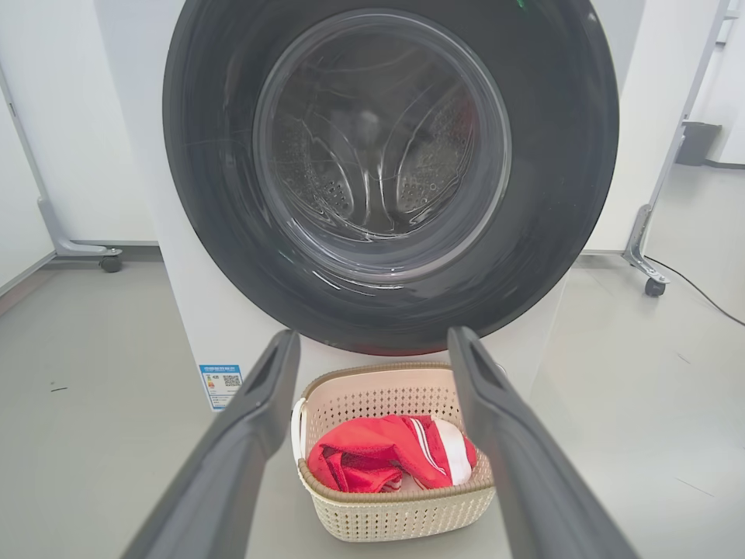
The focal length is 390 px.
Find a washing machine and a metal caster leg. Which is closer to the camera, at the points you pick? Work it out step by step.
Washing machine: at (372, 137), depth ≈ 49.1 cm
Metal caster leg: at (632, 255), depth ≈ 116.7 cm
Depths: 49.1 < 116.7
Closer to the camera: washing machine
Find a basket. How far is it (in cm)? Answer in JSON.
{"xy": [407, 389], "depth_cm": 60.3}
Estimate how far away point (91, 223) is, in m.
1.105
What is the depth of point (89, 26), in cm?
83.8
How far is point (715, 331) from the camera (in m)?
0.925
